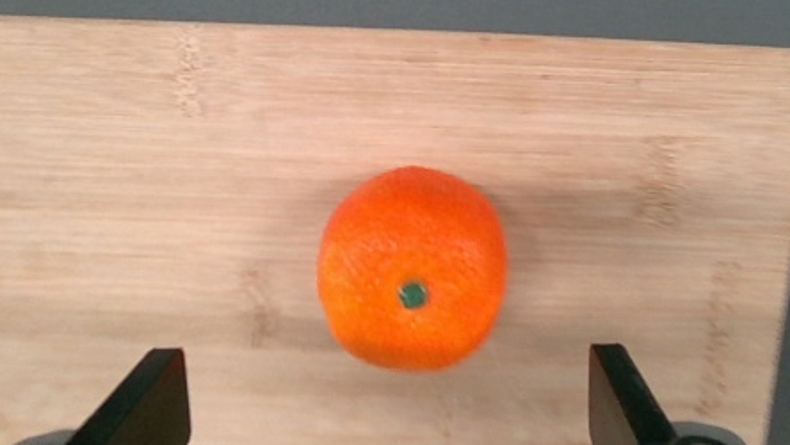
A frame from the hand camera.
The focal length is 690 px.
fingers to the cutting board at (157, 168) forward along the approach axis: 0.110 m
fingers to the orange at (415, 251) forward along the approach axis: 0.055 m
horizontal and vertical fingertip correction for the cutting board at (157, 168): Left 0.099 m; up 0.038 m
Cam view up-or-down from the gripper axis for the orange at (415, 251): Up
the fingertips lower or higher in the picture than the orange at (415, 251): Lower
